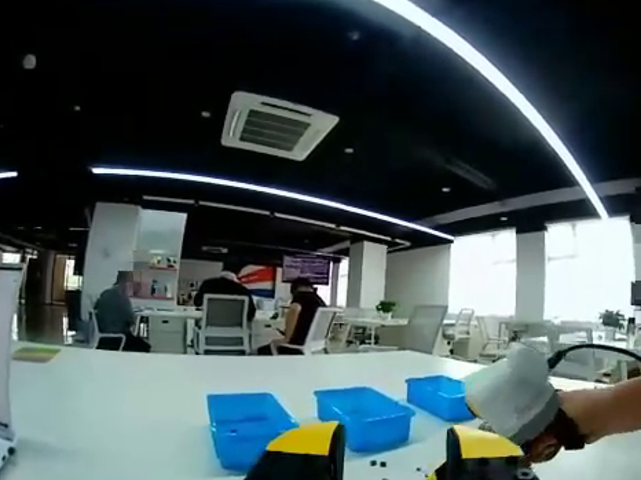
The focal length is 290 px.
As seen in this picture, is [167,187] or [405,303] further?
[405,303]

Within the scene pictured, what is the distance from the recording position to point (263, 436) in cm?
30.7

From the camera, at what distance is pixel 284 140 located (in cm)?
275.5

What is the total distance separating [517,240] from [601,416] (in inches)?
195.21

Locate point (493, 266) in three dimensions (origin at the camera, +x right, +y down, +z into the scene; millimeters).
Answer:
(2892, 364, 4285)

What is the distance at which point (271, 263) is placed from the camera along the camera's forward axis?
559.0 centimetres

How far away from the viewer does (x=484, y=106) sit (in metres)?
2.095

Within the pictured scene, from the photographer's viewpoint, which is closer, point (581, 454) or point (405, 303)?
point (581, 454)

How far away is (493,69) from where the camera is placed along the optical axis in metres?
1.456

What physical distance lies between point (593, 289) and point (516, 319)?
1.403 meters

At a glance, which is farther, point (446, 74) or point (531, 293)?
point (531, 293)

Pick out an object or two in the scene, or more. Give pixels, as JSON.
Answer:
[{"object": "white table", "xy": [118, 435]}]

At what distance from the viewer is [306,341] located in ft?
7.667

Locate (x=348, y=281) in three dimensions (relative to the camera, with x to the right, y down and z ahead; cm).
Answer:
(50.9, 74.7, 521.3)

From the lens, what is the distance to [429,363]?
102.9 centimetres

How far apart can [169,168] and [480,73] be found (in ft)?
11.927

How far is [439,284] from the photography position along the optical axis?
4735 millimetres

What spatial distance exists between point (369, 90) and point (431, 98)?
525 millimetres
